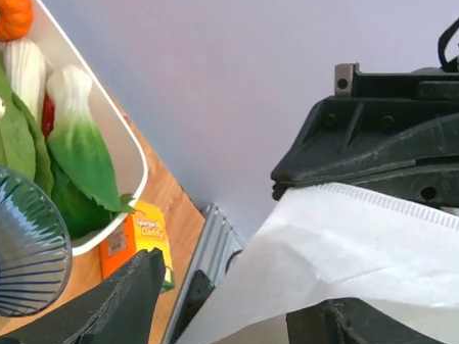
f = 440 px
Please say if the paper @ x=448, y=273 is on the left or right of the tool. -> right
